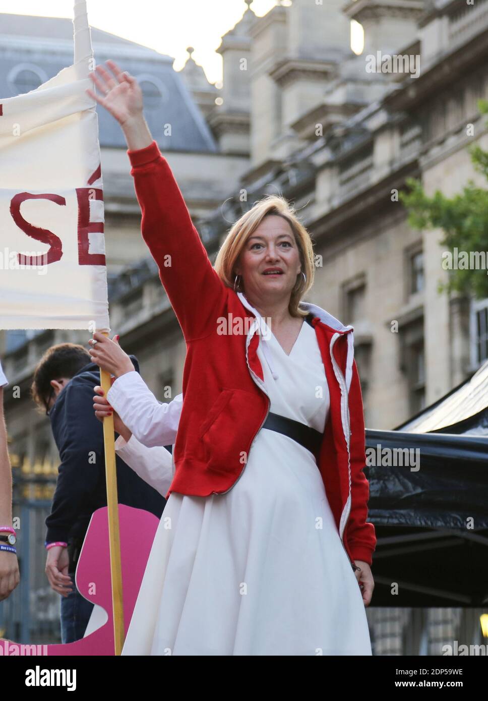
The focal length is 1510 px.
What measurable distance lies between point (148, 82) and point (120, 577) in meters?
54.5

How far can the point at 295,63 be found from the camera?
42.8m

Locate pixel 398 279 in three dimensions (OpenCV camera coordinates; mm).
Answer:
(3084, -1418, 30297)

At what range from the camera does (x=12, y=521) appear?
5031 millimetres

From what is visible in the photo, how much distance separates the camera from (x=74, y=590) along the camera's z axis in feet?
20.5

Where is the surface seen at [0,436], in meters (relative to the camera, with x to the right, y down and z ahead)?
(-0.78, 0.28, 4.85)

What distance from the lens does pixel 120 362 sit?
515cm

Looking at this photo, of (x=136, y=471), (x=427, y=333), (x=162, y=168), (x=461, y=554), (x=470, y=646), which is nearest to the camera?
(x=162, y=168)

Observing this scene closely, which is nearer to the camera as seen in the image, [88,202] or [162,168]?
[162,168]

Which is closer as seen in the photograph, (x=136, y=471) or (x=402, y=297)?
(x=136, y=471)

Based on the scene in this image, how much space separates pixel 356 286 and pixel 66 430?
85.7ft

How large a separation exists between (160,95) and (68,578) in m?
53.3

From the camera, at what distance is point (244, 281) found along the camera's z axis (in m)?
5.04

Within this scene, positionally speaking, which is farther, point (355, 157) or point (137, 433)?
point (355, 157)

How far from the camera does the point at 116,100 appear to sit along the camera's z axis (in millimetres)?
4852

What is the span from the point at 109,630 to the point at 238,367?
55.1 inches

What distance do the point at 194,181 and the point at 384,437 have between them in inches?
1830

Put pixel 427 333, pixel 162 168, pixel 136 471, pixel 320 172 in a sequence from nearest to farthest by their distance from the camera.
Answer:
pixel 162 168 < pixel 136 471 < pixel 427 333 < pixel 320 172

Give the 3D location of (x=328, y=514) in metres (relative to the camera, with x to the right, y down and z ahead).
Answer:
(0.27, 0.51, 4.74)

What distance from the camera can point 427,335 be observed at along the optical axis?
2806 centimetres

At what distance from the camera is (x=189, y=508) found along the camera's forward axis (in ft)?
15.2

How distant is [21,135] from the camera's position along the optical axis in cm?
585

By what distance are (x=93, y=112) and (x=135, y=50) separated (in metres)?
54.3
